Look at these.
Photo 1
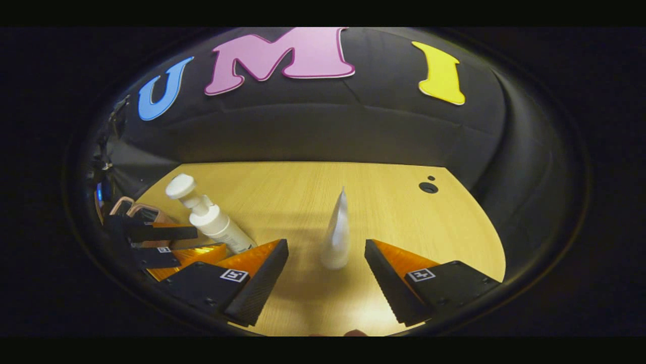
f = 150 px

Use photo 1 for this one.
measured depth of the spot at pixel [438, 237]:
212 mm
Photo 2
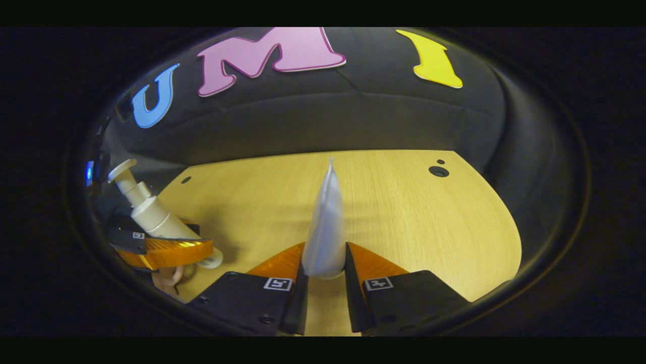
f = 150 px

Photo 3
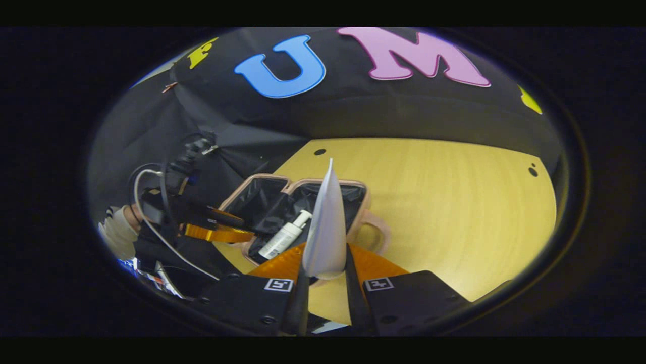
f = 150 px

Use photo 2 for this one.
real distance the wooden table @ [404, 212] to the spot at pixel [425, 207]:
50 mm
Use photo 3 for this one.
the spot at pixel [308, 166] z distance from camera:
572 mm
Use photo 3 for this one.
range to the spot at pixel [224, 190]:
875 mm
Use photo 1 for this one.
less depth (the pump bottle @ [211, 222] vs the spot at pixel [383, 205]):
the pump bottle @ [211, 222]
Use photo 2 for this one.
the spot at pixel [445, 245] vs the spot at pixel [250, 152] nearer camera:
the spot at pixel [445, 245]
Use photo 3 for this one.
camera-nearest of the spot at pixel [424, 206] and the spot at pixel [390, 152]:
the spot at pixel [424, 206]
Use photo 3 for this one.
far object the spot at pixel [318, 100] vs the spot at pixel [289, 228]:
the spot at pixel [318, 100]
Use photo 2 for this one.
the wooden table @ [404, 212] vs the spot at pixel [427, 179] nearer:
the wooden table @ [404, 212]
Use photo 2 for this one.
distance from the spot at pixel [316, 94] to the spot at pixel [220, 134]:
337 mm
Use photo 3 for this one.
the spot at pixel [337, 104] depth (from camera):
444 mm
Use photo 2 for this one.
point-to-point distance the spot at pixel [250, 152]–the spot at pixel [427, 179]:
533 mm
